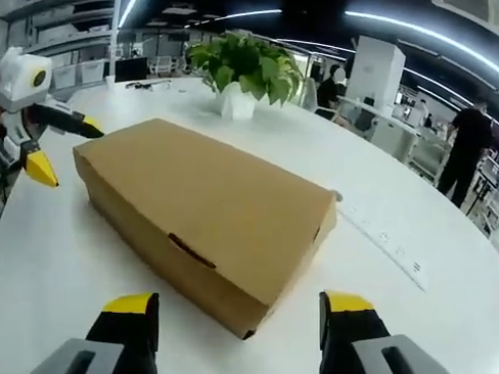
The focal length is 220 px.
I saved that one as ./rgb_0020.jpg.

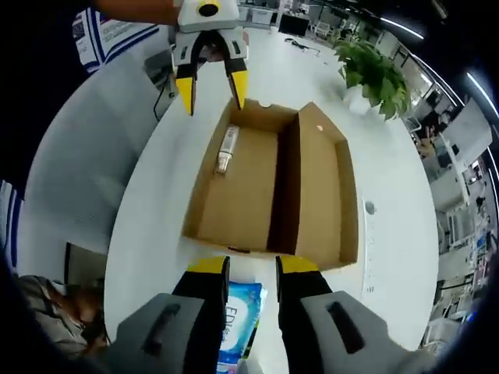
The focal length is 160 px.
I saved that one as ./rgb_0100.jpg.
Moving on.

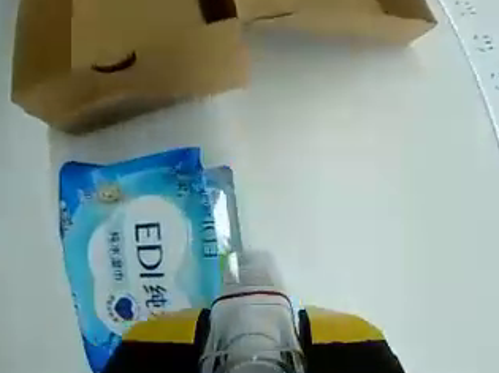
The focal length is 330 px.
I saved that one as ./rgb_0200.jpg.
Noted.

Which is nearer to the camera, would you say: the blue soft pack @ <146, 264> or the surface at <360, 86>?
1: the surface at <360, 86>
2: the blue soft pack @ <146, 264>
2
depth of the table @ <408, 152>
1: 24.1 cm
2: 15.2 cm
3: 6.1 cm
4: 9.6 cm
1
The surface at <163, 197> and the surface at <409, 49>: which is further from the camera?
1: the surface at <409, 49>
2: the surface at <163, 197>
1
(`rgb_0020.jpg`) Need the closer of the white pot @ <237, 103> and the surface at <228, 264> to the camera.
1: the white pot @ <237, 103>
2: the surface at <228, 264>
2
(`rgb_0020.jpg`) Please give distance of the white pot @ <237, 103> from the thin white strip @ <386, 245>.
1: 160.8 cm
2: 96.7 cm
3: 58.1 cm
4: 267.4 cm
3
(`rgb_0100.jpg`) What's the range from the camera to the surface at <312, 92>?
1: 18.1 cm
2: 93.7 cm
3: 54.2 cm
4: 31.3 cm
3
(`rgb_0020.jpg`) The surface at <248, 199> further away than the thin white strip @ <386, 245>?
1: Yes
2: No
2
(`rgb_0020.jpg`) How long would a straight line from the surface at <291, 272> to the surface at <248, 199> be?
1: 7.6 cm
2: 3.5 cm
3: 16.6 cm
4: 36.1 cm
1
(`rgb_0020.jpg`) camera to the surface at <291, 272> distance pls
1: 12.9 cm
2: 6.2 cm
1
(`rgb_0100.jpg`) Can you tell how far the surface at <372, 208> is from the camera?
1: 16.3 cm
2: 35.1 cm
2
